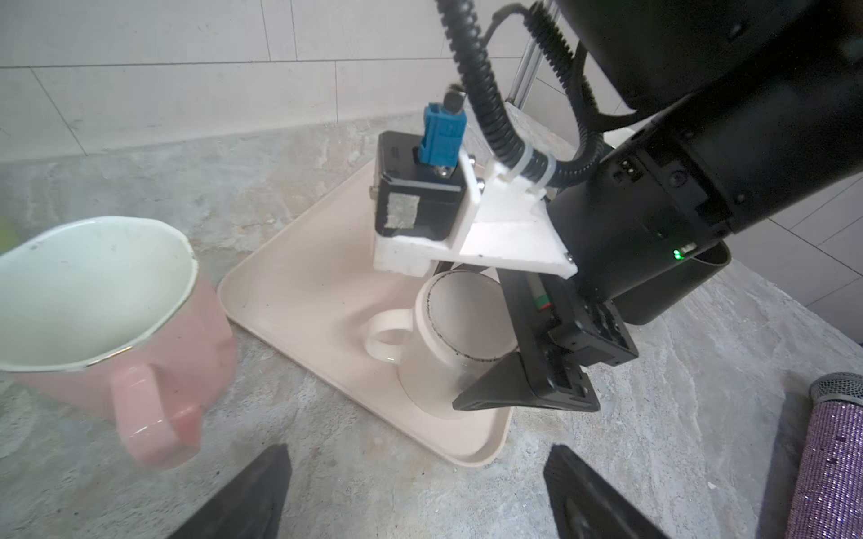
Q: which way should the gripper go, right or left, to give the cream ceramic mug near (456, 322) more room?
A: Left.
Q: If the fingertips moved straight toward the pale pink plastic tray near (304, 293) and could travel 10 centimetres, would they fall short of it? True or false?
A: True.
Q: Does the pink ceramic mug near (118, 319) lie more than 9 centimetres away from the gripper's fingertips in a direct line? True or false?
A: True.
